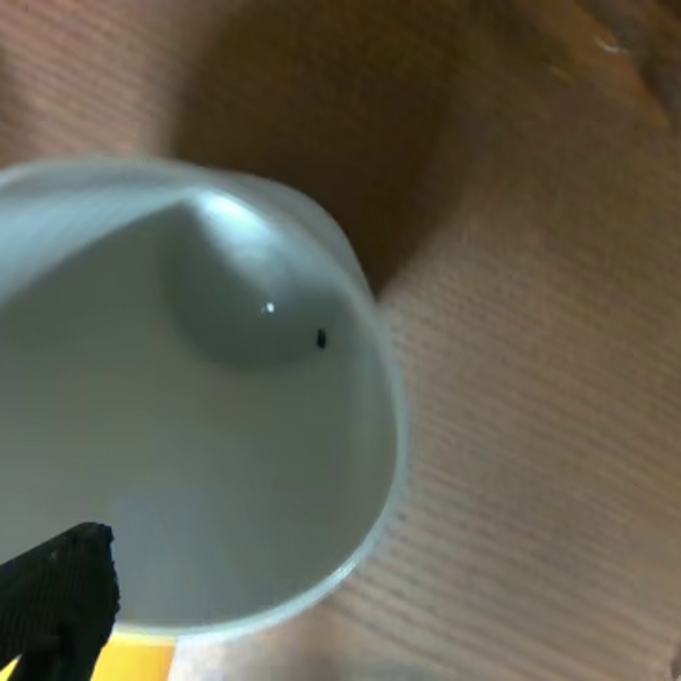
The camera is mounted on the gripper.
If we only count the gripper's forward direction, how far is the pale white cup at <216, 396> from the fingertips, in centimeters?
About 6.1 centimeters.
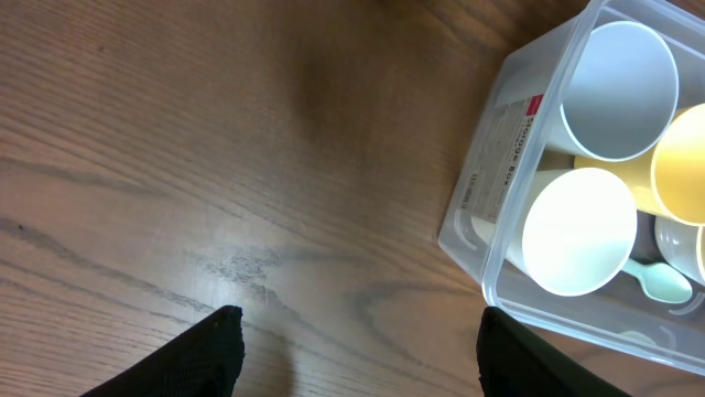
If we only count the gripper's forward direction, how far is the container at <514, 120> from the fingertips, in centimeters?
About 14.7 centimeters.
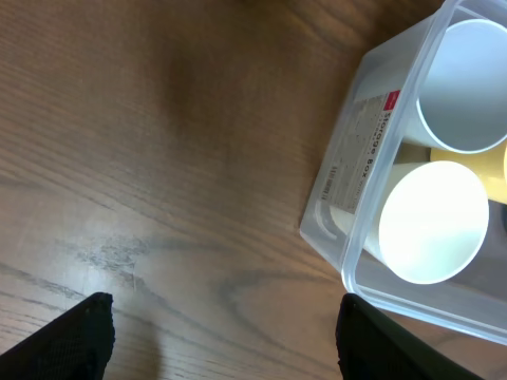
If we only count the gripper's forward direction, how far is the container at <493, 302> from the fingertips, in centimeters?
About 18.0 centimeters.
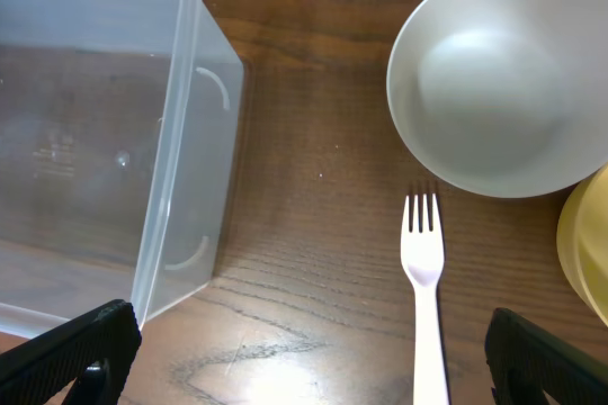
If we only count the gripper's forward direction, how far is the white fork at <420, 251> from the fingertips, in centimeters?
About 12.1 centimeters.
